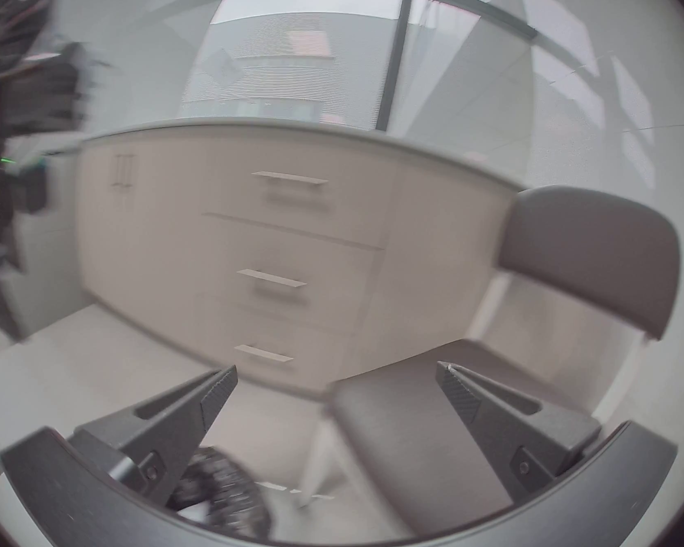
**So which is further, pixel (381, 104) or pixel (171, 231)?**
pixel (381, 104)

**So which is further, pixel (255, 137) or pixel (269, 439)?**
pixel (269, 439)

**So which is further, pixel (331, 379) or pixel (231, 111)?**
pixel (231, 111)

**depth of pixel (405, 132)**
77.2cm

**Checking: how far is pixel (269, 439) from pixel (171, 231)?**
64.7cm

**Pixel (255, 137) to pixel (405, 132), how far?**
66.5cm

**distance pixel (381, 104) and pixel (231, 111)**
76.9cm

